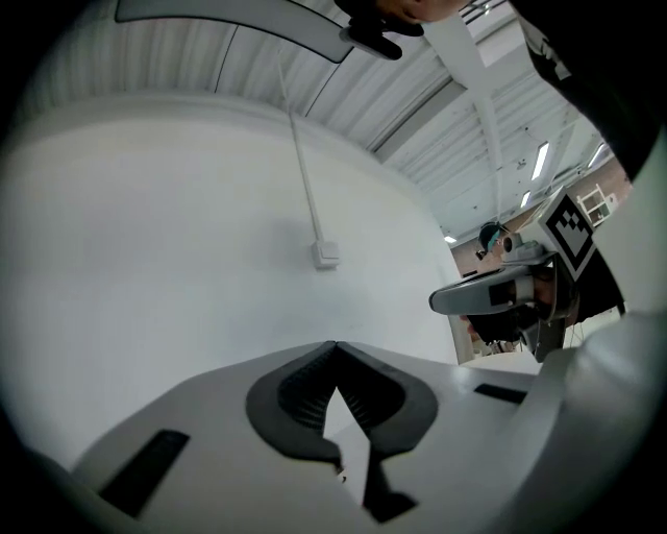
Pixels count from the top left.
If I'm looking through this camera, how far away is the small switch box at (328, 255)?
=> 19.7 inches.
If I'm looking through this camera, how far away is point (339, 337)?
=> 18.1 inches.
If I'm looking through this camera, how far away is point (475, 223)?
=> 126.0 inches.
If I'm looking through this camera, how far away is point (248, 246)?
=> 15.7 inches.
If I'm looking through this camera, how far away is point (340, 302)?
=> 20.1 inches.
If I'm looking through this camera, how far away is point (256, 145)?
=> 21.4 inches.
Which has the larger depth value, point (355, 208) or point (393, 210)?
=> Point (393, 210).
